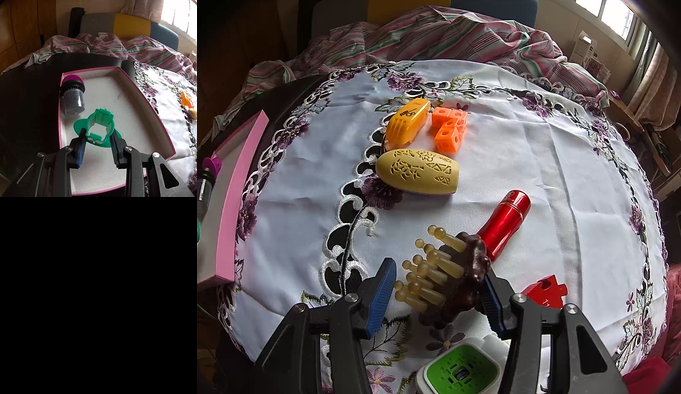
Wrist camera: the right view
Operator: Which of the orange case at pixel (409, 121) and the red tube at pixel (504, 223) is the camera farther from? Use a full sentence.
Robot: From the camera's viewpoint, the farther of the orange case at pixel (409, 121) and the red tube at pixel (504, 223) is the orange case.
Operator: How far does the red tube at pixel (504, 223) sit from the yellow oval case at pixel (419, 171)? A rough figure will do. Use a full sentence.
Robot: The segment joining the yellow oval case at pixel (419, 171) and the red tube at pixel (504, 223) has a length of 8 cm.
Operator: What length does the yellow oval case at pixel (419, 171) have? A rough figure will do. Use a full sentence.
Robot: The true length of the yellow oval case at pixel (419, 171), not its pixel size, is 7 cm.
